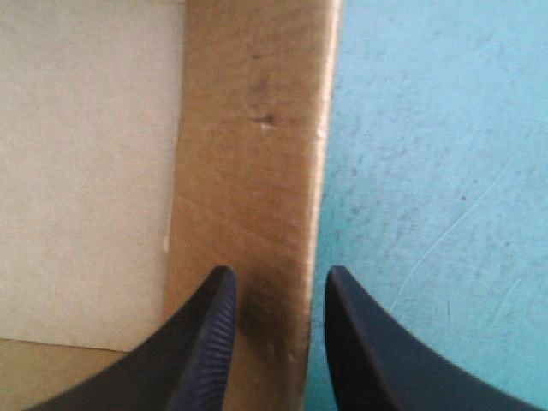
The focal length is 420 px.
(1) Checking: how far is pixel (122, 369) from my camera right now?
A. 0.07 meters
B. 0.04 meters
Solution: A
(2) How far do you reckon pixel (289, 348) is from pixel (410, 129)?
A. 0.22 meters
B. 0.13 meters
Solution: B
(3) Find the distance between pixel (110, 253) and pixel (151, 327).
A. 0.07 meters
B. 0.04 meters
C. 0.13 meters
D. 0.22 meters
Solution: B
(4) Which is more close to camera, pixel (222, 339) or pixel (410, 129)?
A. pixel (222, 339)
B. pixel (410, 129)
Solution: A
